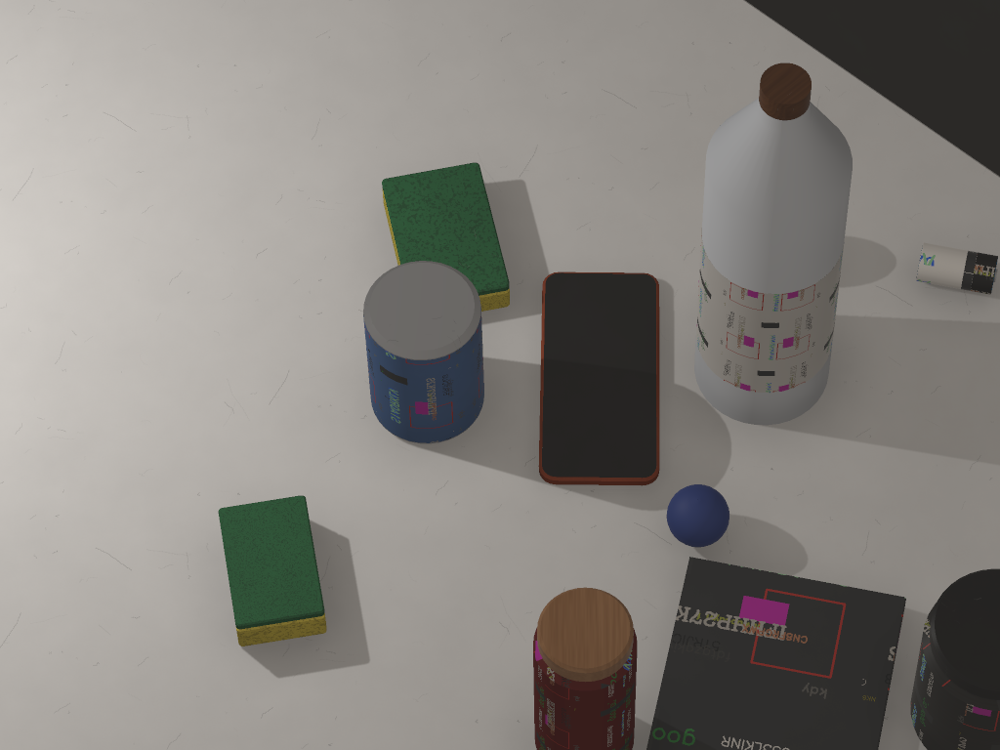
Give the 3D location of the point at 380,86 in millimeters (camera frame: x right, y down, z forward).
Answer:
(-82, -199, 2493)

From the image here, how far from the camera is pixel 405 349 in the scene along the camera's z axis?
2.25 meters

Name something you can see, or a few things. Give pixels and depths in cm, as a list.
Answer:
- sponge (448, 227): 239.7 cm
- can (425, 352): 224.8 cm

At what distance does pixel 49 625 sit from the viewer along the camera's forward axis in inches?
89.51

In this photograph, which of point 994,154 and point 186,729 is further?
point 994,154

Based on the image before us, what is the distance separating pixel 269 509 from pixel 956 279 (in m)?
0.48

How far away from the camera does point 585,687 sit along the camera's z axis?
6.890ft

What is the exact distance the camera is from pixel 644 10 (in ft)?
8.28

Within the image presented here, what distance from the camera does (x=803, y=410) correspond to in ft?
7.69

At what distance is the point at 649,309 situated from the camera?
238.2 centimetres

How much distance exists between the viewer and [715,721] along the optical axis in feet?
7.27

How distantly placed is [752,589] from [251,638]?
0.32 m

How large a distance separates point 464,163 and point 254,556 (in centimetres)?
34.7

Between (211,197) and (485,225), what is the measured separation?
193 millimetres

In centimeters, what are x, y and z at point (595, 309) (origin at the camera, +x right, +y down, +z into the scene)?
(6.3, -4.3, 238.3)

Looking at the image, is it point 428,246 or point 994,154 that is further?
point 994,154

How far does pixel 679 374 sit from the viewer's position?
2.37 metres

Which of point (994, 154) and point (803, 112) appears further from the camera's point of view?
point (994, 154)
